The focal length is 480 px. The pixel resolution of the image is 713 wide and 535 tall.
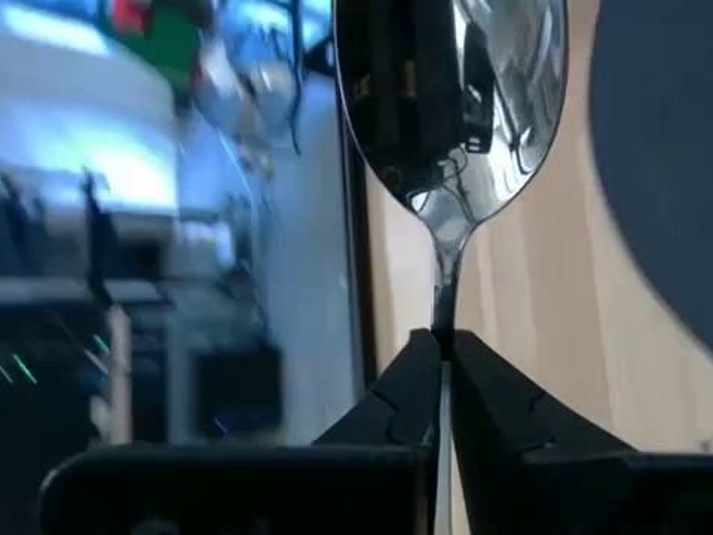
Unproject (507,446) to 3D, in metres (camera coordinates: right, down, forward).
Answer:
(0.019, 0.023, 0.059)

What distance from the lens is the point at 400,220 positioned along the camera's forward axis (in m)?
0.449

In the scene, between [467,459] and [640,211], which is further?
[640,211]

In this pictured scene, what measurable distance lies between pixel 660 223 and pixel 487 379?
0.218 metres

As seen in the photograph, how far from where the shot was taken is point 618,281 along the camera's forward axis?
0.858 feet

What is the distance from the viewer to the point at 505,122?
0.103 meters

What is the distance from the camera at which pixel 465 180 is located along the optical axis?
10.5 centimetres

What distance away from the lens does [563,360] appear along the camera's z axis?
0.958 feet

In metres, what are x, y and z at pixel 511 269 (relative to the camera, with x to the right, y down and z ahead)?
(0.110, 0.002, 0.332)

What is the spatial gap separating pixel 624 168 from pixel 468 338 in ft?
0.708

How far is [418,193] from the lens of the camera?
0.348 ft

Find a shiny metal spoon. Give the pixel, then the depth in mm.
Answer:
(455, 103), 103 mm

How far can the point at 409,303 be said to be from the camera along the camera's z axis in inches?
17.12

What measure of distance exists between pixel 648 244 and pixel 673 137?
57 millimetres

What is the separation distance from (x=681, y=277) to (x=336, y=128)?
0.409 m

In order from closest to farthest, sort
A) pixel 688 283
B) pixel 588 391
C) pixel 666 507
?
1. pixel 666 507
2. pixel 688 283
3. pixel 588 391

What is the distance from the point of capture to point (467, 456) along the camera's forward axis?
0.081 meters

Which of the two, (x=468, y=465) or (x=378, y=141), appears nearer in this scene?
(x=468, y=465)
